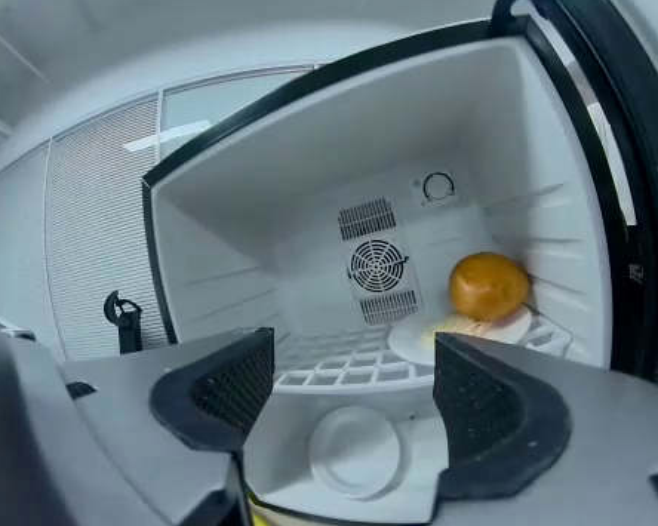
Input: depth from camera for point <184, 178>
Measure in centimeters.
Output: approximately 19.5 centimetres
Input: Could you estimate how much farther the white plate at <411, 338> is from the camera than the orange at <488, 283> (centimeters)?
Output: approximately 4.9 centimetres
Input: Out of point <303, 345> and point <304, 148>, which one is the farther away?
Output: point <303, 345>
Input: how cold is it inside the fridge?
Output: i can't tell the temperature from a photo.
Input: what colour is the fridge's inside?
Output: white
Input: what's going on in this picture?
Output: a gripper is reaching toward an open mini fridge that has a round orange item on a white plate on its rack, with another round white item below.
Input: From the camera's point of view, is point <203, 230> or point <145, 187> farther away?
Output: point <203, 230>
